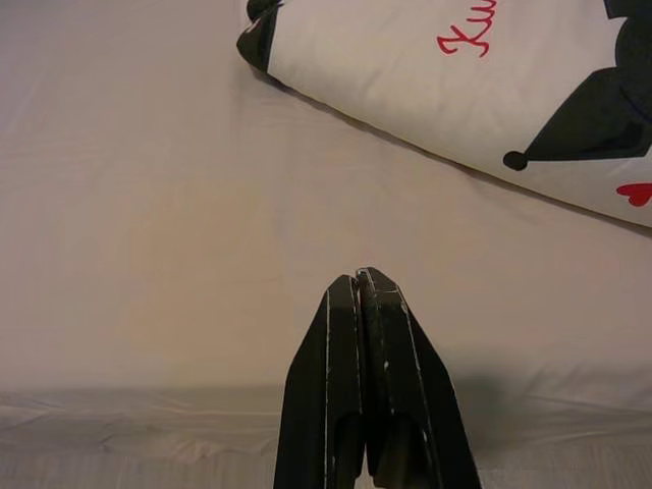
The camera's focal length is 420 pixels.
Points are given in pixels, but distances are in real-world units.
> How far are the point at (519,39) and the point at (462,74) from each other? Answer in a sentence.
The distance is about 0.052 m.
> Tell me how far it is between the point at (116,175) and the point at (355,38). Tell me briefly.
approx 0.314 m
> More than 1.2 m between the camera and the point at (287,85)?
No
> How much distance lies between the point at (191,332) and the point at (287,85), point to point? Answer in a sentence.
I get 0.294 m.
